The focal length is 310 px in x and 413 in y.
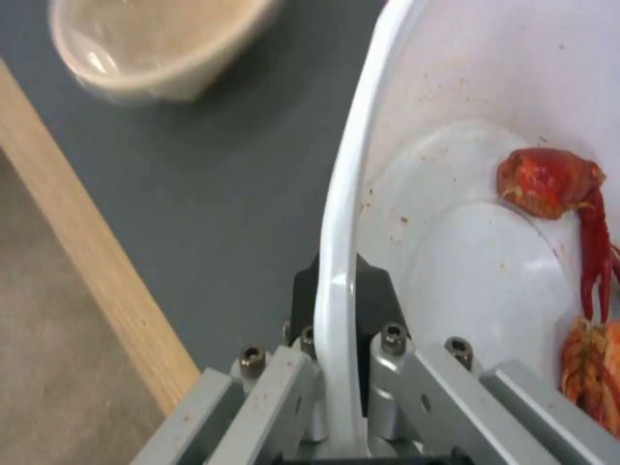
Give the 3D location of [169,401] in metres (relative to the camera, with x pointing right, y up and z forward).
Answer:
(-0.103, -0.091, 0.228)

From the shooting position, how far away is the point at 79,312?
0.979 m

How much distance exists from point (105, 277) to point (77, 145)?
0.335 ft

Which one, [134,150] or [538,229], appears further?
[134,150]

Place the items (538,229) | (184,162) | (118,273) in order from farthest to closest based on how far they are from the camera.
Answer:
(184,162) > (118,273) > (538,229)

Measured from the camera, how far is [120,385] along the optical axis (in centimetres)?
93.2

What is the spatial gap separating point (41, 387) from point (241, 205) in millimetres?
1028

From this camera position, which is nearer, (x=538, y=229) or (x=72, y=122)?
(x=538, y=229)

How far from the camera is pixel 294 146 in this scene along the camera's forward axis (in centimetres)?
29.2

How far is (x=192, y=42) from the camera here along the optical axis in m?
0.286

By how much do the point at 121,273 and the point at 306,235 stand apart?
0.152 m

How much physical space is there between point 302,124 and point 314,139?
1.6cm

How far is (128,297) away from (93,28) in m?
0.161

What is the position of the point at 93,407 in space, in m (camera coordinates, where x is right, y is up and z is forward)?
(-0.635, -0.379, 0.909)

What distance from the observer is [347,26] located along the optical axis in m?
0.335

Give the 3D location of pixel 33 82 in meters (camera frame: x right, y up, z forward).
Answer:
(-0.263, 0.109, 0.295)

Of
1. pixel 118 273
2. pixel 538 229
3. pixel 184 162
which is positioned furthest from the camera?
pixel 184 162

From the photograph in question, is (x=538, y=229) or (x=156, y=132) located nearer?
(x=538, y=229)

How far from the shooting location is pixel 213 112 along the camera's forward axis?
0.298 m

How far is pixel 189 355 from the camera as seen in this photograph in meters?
0.238

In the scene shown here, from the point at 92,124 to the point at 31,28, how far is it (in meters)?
0.113

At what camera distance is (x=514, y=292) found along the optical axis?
19.1 centimetres

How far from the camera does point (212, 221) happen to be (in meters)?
0.268
